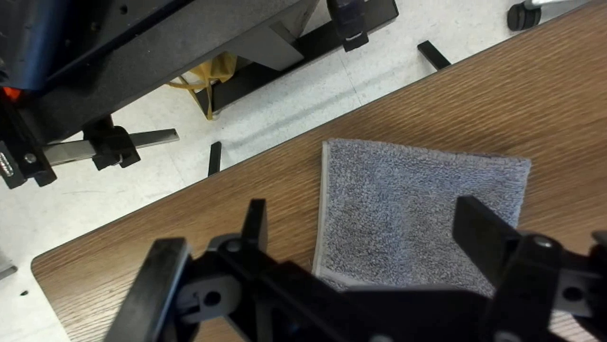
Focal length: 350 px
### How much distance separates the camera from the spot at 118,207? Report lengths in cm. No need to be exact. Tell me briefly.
The camera is separated from the spot at 118,207 by 124 centimetres.

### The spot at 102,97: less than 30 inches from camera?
Yes.

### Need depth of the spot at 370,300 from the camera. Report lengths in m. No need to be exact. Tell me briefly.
The range from the camera to the spot at 370,300 is 0.09 metres.

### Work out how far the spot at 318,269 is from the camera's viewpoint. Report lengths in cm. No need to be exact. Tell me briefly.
Looking through the camera, the spot at 318,269 is about 35 centimetres away.

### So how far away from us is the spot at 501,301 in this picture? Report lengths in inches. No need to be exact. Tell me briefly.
The spot at 501,301 lies at roughly 3 inches from the camera.

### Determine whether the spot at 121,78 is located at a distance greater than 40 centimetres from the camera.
No.

